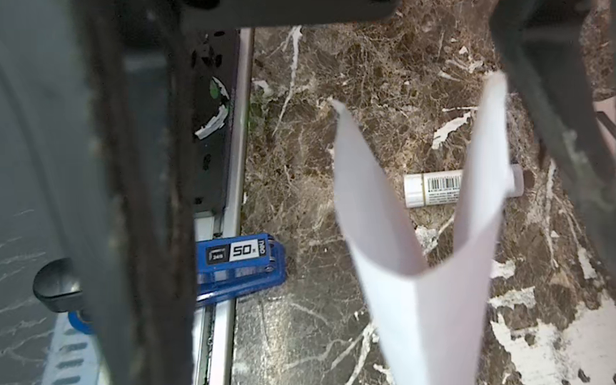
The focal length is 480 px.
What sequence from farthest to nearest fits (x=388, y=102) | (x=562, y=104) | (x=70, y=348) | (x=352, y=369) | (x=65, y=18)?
(x=388, y=102), (x=70, y=348), (x=352, y=369), (x=562, y=104), (x=65, y=18)

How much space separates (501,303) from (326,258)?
140mm

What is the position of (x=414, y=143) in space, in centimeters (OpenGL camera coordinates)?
(9.6, 4.0, -41.9)

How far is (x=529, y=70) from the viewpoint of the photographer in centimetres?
10.1

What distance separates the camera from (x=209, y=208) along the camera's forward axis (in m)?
0.434

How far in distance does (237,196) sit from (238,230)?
31 millimetres

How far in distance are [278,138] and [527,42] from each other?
363 mm

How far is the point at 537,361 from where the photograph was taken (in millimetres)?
315

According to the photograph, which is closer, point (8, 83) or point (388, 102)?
point (8, 83)

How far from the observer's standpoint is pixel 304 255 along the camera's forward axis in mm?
402

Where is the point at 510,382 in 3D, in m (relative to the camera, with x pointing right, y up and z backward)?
(0.140, -0.124, -0.315)

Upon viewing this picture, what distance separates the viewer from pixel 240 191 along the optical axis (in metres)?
0.444

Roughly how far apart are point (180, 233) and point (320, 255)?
31.8cm

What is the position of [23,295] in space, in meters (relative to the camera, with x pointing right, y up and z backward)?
(-0.205, -0.071, -0.448)

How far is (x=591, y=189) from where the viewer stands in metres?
0.081

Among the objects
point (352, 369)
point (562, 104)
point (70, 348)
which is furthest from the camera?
point (70, 348)

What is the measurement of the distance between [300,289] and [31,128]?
340 millimetres

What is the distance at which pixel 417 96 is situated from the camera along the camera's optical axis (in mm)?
442

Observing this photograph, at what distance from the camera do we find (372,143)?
1.422ft

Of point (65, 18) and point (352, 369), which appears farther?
point (352, 369)

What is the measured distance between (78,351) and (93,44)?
15.63 inches

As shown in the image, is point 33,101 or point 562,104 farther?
point 562,104

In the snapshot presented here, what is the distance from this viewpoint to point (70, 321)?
0.415m
